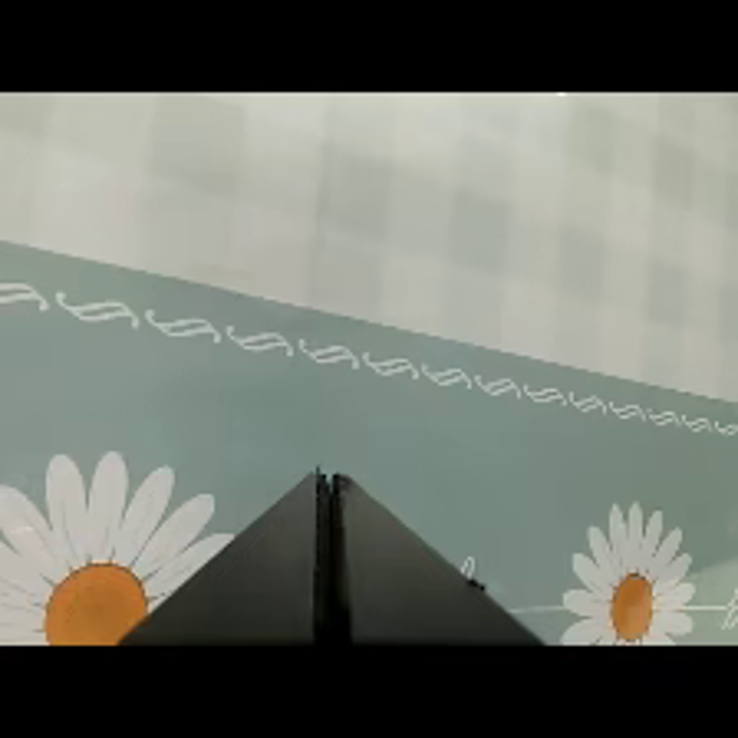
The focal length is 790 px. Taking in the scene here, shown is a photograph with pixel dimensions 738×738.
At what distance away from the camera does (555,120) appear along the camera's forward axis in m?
0.451

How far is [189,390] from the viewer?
1.064 ft

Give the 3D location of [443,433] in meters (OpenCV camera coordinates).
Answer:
(0.050, 0.026, 0.398)

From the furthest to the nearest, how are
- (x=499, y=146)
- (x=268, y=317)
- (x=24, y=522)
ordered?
(x=499, y=146)
(x=268, y=317)
(x=24, y=522)

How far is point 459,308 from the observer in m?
0.406

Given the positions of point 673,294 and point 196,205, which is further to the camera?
point 673,294

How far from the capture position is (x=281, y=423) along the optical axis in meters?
0.347

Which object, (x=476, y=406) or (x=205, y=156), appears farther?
(x=476, y=406)

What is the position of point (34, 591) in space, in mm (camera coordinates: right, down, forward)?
(-112, 76, 288)

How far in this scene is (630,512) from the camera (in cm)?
47.7

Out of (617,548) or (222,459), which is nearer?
(222,459)

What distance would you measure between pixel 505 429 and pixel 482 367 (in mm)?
37

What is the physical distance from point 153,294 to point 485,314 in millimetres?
181

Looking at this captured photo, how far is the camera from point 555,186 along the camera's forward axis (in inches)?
17.67

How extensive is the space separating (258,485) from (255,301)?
8.0 cm

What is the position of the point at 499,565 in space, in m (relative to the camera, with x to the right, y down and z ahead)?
(0.082, 0.096, 0.415)

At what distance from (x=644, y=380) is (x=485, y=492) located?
14.6 centimetres

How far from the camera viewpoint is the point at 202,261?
32.9 cm

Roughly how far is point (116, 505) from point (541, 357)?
246 mm

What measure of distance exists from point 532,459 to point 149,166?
0.249 meters

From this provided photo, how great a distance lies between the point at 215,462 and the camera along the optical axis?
33.0 cm

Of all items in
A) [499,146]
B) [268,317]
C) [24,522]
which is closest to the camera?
[24,522]

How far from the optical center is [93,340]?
30.3cm
